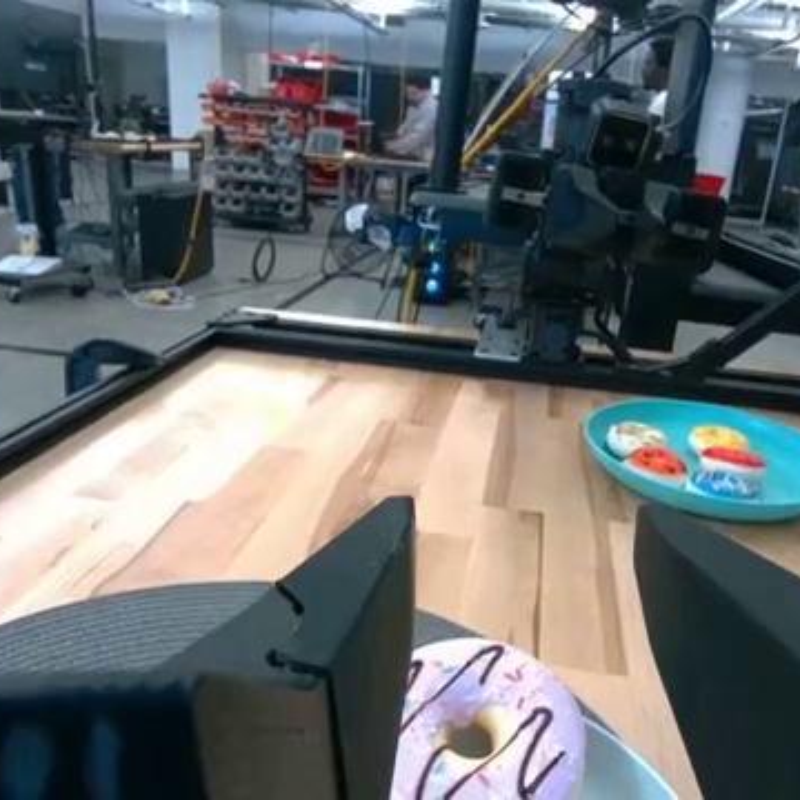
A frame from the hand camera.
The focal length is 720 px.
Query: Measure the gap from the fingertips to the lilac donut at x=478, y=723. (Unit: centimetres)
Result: about 18.2 centimetres
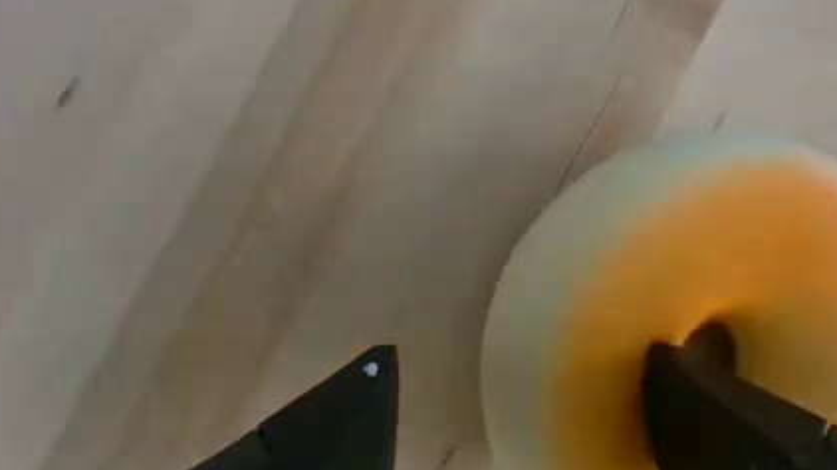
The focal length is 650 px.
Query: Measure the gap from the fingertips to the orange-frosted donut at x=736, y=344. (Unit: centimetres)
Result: about 3.6 centimetres
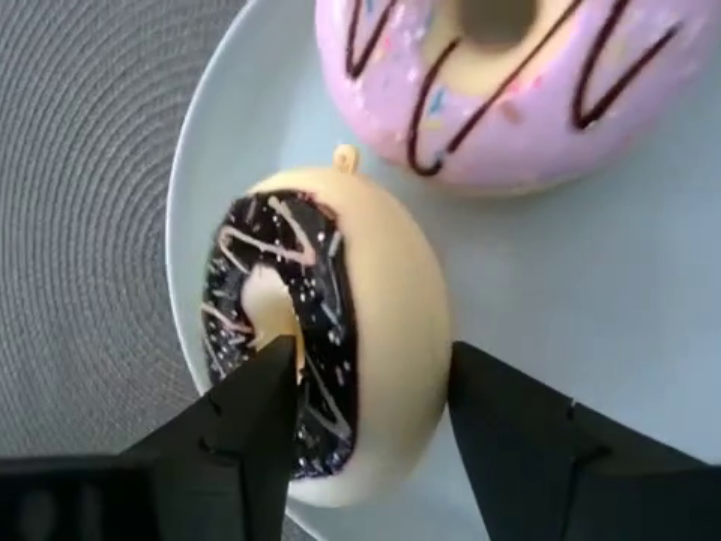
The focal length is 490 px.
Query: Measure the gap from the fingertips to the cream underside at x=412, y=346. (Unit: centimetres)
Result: about 1.5 centimetres
